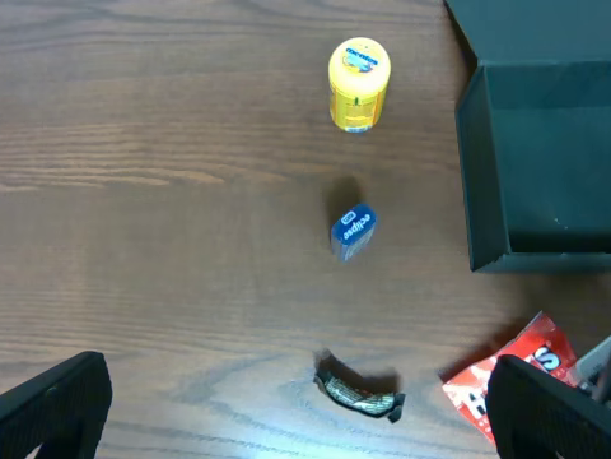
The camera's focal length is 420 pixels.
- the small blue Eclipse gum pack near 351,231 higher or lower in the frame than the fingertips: higher
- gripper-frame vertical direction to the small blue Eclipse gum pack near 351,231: down
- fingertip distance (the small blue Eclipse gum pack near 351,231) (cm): 25.9
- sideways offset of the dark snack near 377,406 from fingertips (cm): right by 7.2
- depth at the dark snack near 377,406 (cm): 35.3
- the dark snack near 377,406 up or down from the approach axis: down
